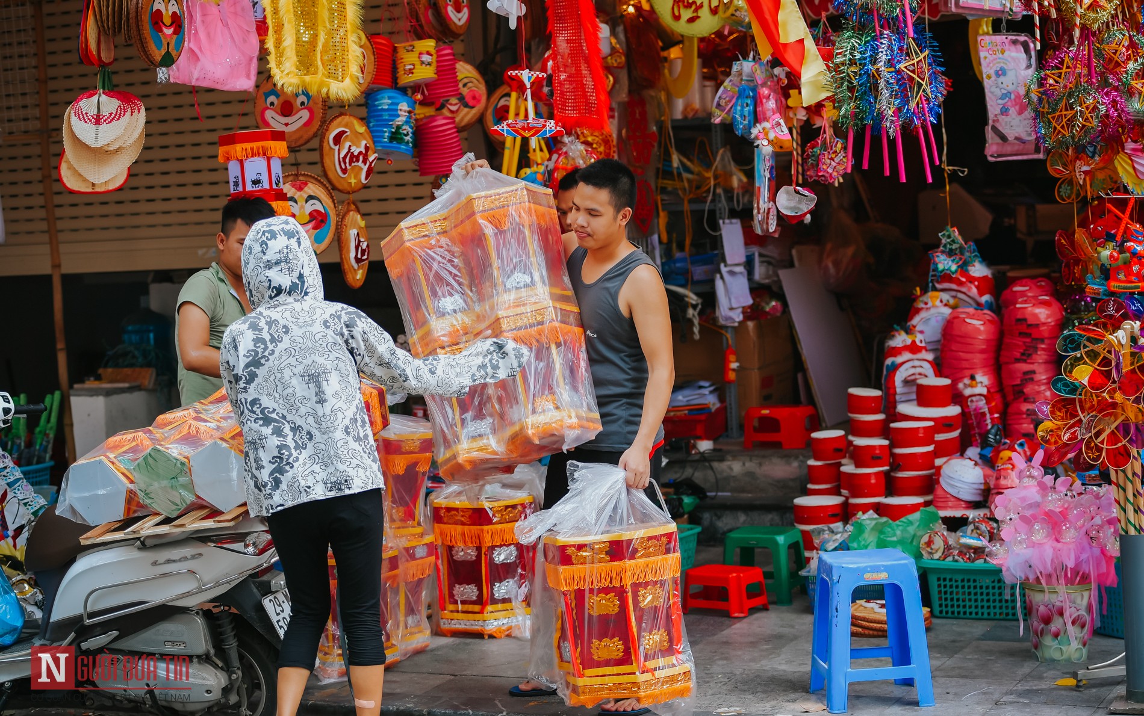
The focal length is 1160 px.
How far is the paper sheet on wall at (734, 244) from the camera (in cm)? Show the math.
Edge pixels: (730, 219), (736, 264)
Real span ~ 29.7 cm
Apparent span = sqrt((736 - 730)**2 + (264 - 219)**2) = 45 px
Distance from the camera = focal length * real span / apparent span = 1160 * 29.7 / 45 = 765.6 cm
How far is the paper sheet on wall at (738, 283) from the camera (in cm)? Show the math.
Edge pixels: (731, 265), (740, 307)
Real span ~ 27.8 cm
Apparent span = sqrt((740 - 731)**2 + (307 - 265)**2) = 43 px
Distance from the camera = focal length * real span / apparent span = 1160 * 27.8 / 43 = 750.0 cm
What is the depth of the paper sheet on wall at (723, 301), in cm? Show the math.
Edge pixels: (720, 274), (723, 325)
Real span ~ 32.8 cm
Apparent span = sqrt((723 - 720)**2 + (325 - 274)**2) = 51 px
Distance from the camera = focal length * real span / apparent span = 1160 * 32.8 / 51 = 746.0 cm
